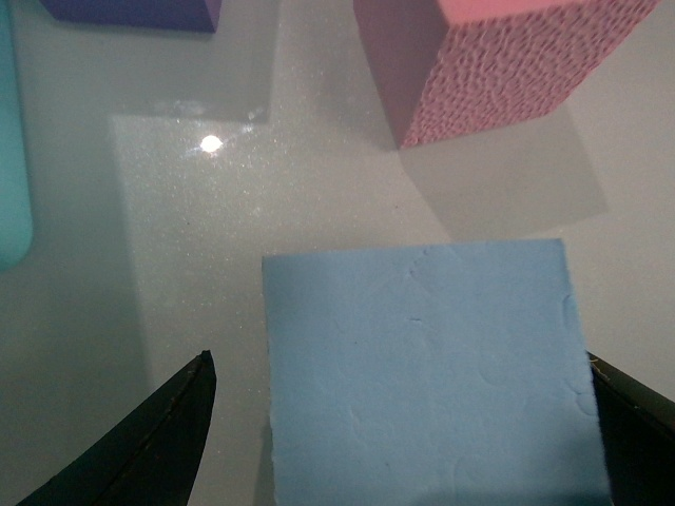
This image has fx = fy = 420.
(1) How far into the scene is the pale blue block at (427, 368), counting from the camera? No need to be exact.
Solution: Maybe 3 in.
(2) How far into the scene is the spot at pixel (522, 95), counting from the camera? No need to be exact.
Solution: Maybe 5 in.
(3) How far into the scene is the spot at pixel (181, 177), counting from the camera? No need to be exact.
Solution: Maybe 6 in.
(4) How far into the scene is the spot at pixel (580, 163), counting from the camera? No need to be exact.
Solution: Maybe 6 in.
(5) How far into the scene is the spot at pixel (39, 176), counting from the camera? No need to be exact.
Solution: Maybe 6 in.
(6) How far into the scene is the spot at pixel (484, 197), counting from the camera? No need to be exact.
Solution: Maybe 6 in.
